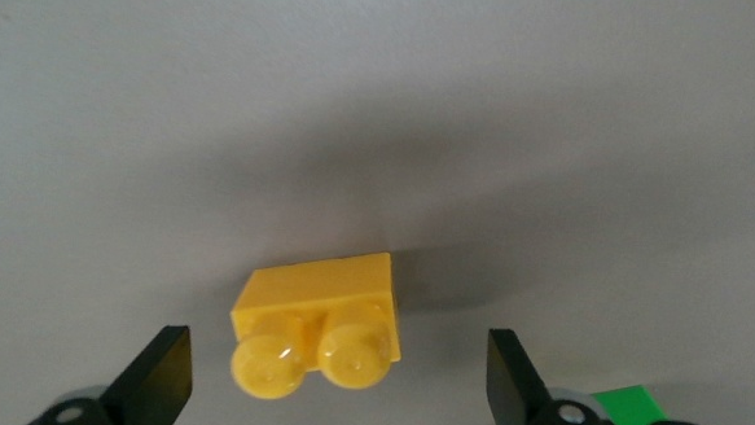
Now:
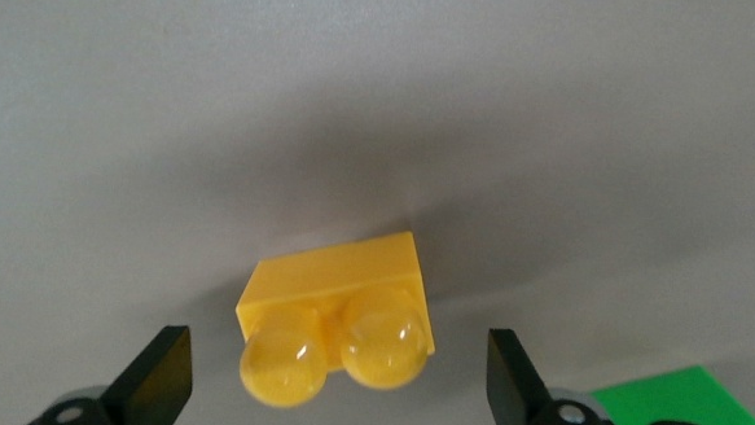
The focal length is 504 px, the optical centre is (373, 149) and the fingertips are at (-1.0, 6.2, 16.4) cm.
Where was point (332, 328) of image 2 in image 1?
[312, 334]
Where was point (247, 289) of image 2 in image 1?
[242, 296]
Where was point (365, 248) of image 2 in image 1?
[347, 264]
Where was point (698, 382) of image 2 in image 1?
[643, 400]
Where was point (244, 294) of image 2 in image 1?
[238, 301]
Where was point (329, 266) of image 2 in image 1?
[314, 279]
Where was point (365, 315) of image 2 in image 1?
[341, 325]
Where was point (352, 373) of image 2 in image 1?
[326, 374]
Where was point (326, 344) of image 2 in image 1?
[307, 347]
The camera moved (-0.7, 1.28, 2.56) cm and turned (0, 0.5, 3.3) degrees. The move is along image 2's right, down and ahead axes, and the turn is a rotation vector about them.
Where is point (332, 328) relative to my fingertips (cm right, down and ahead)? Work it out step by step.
In image 1: (312, 334)
Lens distortion: small
With the camera's turn undone = (312, 334) rotated by (0, -0.5, -3.3) degrees = (318, 338)
Parallax in x = 318 - 332 = -14 px
Pixels from centre = 318 - 373 = -55 px
Depth = (focal length * move right - pixels from centre * move ahead) / parallax = (504 * (-0.7) - (-55) * 2.56) / (-14) = (-352.8 - (-140.8)) / (-14) = -212 / (-14) = 15.1 cm
Right of the camera = (x - centre x) * depth / focal length = (332 - 373) * 15.1 / 504 = -1.2 cm
Down from the camera = (y - centre y) * depth / focal length = (328 - 149) * 15.1 / 504 = 5.4 cm
From the fingertips = (right, down, depth) - fingertips = (-1.2, 5.4, 15.1) - (-1.0, 6.2, 16.4) = (-0.2, -0.8, -1.3) cm
Is that point where the fingertips would close? yes
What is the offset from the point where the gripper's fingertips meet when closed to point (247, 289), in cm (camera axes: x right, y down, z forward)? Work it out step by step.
In image 1: (242, 296)
Lens distortion: small
With the camera's turn undone = (242, 296) rotated by (0, -0.5, -3.3) degrees = (246, 304)
Parallax in y = 304 - 289 = 15 px
Pixels from centre = 304 - 149 = 155 px
Depth = (focal length * move down - pixels from centre * move ahead) / parallax = (504 * 1.28 - 155 * 2.56) / 15 = (645.12 - 396.8) / 15 = 248.32 / 15 = 16.6 cm
Right of the camera = (x - centre x) * depth / focal length = (247 - 373) * 16.6 / 504 = -4.2 cm
Down from the camera = (y - centre y) * depth / focal length = (289 - 149) * 16.6 / 504 = 4.6 cm
From the fingertips = (right, down, depth) - fingertips = (-4.2, 4.6, 16.6) - (-1.0, 6.2, 16.4) = (-3.2, -1.6, 0.2) cm
Is that point where the fingertips would close? maybe
